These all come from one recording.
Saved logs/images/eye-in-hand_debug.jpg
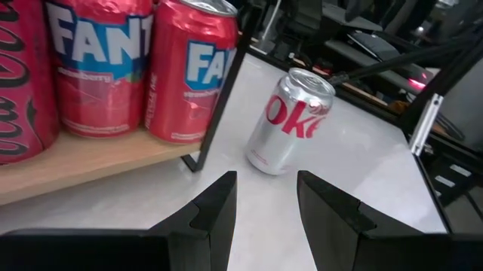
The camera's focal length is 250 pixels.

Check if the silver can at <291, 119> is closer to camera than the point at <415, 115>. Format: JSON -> {"result": true}
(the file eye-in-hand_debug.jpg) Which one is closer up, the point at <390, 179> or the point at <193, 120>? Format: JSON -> {"result": "point at <193, 120>"}
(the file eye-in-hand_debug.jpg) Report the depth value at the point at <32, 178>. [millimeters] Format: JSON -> {"result_mm": 157}
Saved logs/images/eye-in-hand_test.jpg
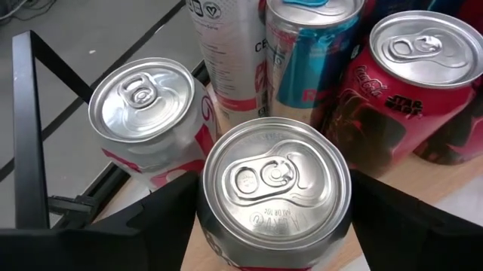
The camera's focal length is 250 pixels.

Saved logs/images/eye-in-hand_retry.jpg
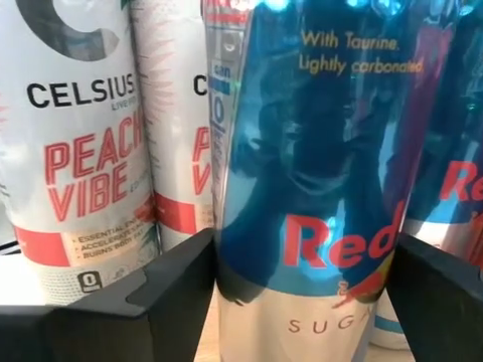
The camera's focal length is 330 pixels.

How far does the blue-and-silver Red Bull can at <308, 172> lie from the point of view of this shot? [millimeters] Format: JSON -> {"result_mm": 67}
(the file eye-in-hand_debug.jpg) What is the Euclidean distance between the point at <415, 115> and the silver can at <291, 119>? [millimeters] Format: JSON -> {"result_mm": 510}
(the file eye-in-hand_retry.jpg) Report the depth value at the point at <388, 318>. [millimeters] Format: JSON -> {"result_mm": 116}
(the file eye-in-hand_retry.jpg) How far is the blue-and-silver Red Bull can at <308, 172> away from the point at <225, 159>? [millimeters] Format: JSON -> {"result_mm": 21}
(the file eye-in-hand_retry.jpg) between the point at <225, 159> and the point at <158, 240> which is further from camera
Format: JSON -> {"result": "point at <158, 240>"}
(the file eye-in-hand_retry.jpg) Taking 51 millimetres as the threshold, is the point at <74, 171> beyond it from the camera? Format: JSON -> {"result": true}
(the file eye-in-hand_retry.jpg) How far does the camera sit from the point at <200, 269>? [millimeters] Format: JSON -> {"result_mm": 87}
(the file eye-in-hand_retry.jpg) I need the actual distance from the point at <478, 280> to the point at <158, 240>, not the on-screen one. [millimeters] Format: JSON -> {"result_mm": 135}
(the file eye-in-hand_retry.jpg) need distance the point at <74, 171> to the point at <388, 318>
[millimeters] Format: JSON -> {"result_mm": 126}
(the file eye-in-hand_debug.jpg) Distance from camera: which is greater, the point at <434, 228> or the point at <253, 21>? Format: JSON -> {"result": "point at <434, 228>"}
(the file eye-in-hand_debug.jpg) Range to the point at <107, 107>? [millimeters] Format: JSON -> {"result_mm": 181}
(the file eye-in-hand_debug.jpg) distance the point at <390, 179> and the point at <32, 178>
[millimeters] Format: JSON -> {"result_mm": 470}
